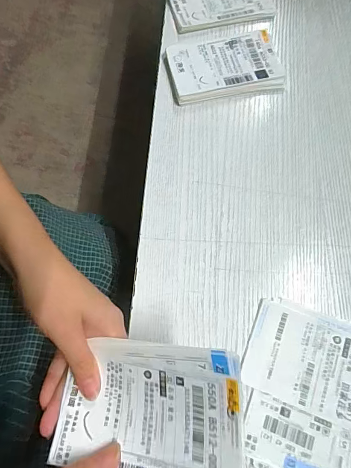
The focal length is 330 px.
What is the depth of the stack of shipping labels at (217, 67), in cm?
41.3
